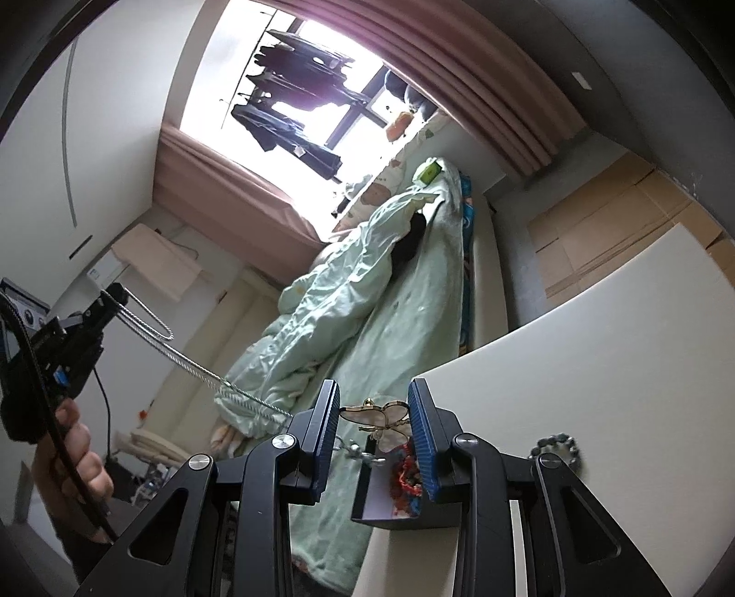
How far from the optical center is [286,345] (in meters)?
1.214

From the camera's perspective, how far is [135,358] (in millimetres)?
1699

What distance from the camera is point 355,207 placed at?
6.025ft

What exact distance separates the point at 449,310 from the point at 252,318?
2138 millimetres

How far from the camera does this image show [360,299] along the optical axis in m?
0.795

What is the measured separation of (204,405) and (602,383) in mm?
2280

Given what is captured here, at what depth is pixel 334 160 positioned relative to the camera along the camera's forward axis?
2.015 meters

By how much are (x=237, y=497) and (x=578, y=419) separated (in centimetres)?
24.1

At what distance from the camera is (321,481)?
74 mm

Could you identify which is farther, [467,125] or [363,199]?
[363,199]

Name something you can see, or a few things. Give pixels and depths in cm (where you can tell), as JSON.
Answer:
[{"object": "dark beaded bracelet", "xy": [554, 444]}, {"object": "gold-framed butterfly hair clip", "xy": [378, 415], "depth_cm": 11.6}]

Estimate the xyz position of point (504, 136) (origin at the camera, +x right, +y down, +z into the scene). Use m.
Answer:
(0.665, -0.903, 1.097)

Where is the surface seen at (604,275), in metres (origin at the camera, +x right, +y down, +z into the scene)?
(0.703, -0.125, 0.636)

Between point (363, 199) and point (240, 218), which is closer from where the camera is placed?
point (363, 199)

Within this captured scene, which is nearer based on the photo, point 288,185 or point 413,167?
point 413,167

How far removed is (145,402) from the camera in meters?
1.621

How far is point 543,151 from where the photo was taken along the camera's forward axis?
106.4 cm

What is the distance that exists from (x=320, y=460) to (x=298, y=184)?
254.2cm
